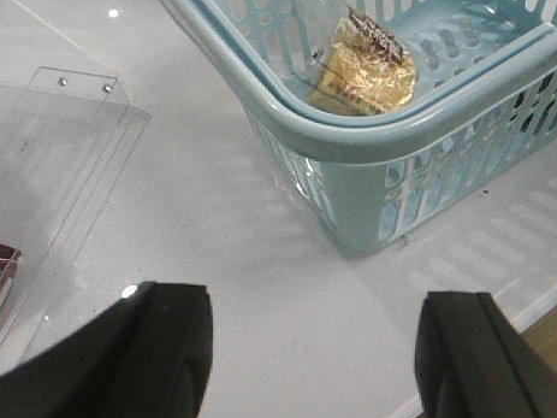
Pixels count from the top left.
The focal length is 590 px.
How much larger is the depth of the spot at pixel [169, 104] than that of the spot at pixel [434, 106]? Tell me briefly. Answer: 0.276 meters behind.
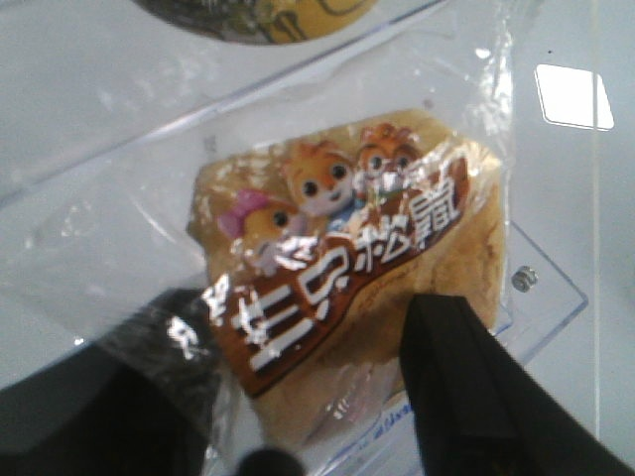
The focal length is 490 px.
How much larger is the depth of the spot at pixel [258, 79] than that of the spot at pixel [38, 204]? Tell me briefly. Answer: 0.068 meters behind.
